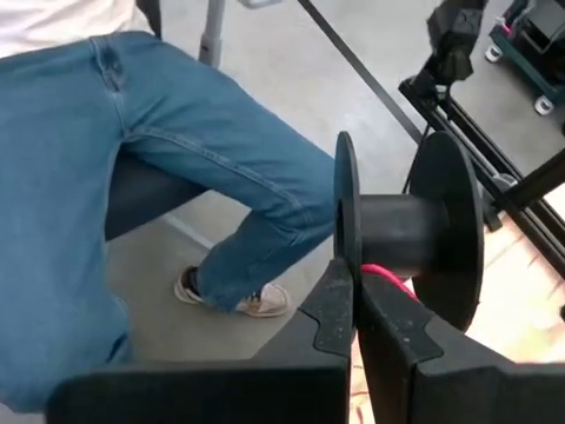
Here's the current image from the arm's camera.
> I'm wondering how far the point at (459, 32) is from the dark spool located at (411, 230). I need it in centimeters.
52.8
> Tell me the distance from the viewpoint to the point at (418, 37). I need it in centimeters.
214.8
> how about the dark spool located at (411, 230), is it farther than 5 cm from the camera
Yes.
> Please estimate how far the point at (457, 150) lies from the point at (512, 131). I need it in centimeters.
221.0
